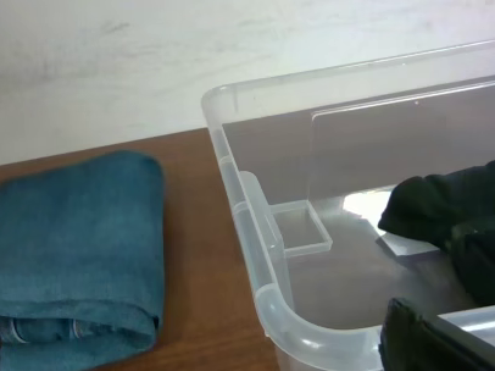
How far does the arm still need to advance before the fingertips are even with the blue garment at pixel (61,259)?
0.188 m

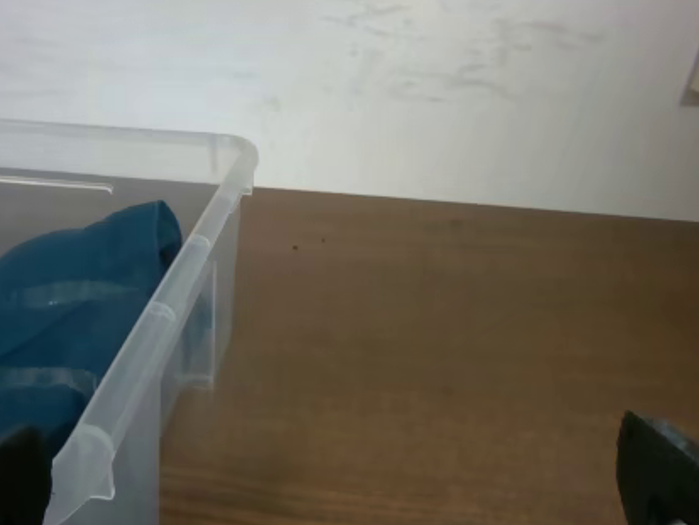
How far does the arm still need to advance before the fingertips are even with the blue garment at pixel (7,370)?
0.133 m

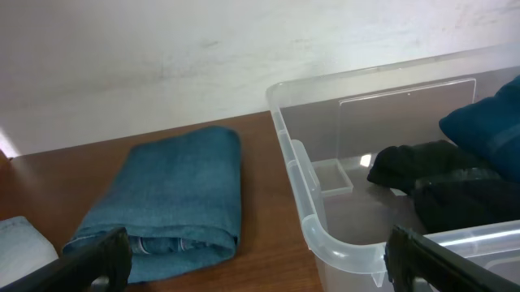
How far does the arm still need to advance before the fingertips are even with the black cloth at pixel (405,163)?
0.204 m

